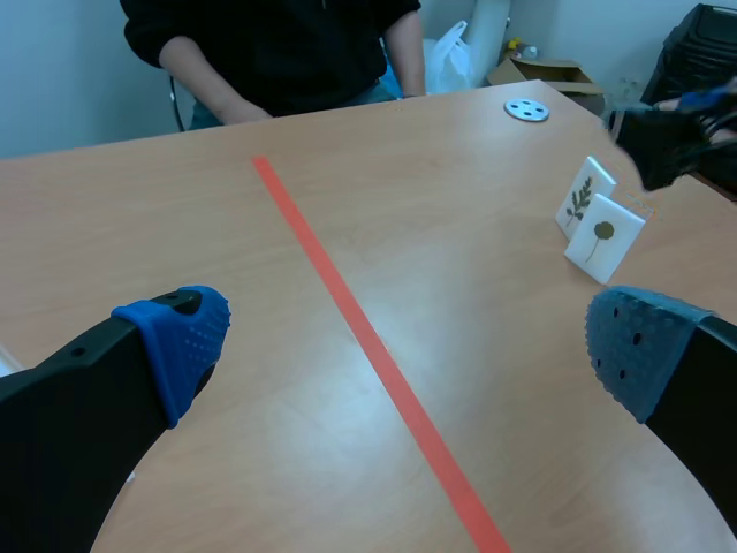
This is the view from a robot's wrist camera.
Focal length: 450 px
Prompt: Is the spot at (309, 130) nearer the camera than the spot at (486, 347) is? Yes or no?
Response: No.

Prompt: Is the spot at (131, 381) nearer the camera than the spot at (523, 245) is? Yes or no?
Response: Yes.

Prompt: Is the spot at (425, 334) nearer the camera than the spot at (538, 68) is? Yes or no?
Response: Yes.

